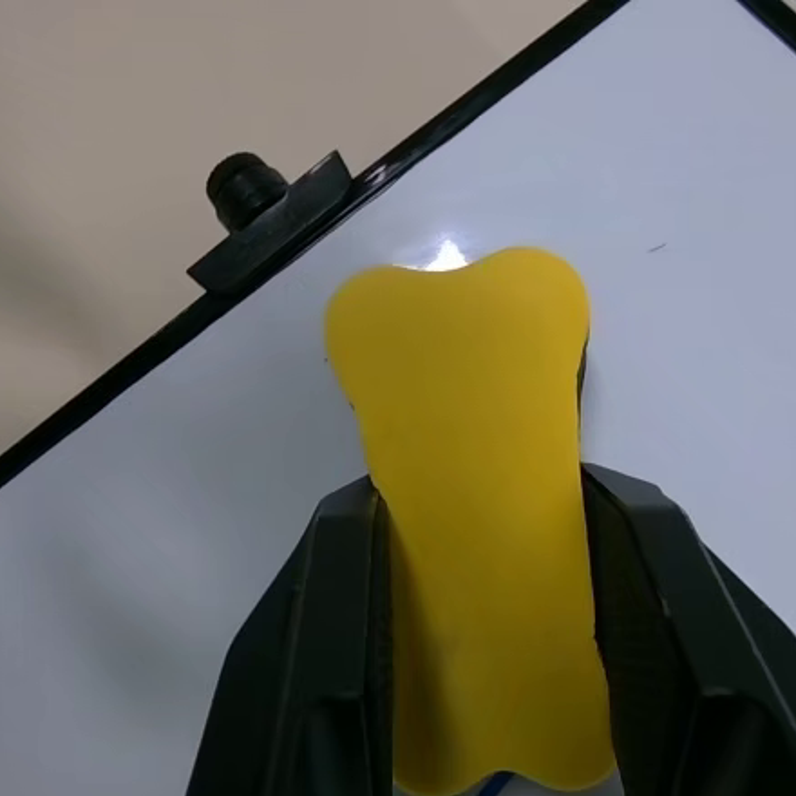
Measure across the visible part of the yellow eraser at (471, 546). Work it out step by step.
Physical size ~ 6.8 cm
Edge pixels: (454, 268), (486, 781)
Apparent size = sqrt((486 - 454)**2 + (781 - 268)**2) = 514 px
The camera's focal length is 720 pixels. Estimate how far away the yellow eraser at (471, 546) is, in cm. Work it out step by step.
Distance = focal length * physical size / apparent size = 720 * 6.8 / 514 = 9.5 cm
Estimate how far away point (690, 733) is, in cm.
6.3
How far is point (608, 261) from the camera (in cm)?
11.6
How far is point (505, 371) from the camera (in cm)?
9.3
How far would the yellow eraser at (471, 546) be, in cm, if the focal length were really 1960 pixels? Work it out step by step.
Distance = focal length * physical size / apparent size = 1960 * 6.8 / 514 = 25.9 cm
